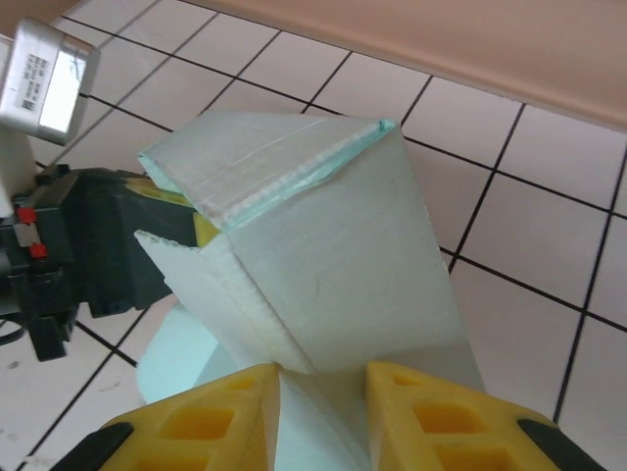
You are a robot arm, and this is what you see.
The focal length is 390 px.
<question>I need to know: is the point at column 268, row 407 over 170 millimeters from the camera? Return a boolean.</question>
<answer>false</answer>
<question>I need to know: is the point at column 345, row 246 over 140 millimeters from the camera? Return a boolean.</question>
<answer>false</answer>
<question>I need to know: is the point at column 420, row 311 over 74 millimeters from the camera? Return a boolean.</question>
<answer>true</answer>
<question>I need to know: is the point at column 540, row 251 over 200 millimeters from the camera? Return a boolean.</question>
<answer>true</answer>
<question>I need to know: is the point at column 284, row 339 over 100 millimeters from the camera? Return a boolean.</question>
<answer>false</answer>
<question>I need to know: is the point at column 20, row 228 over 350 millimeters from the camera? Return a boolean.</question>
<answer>false</answer>
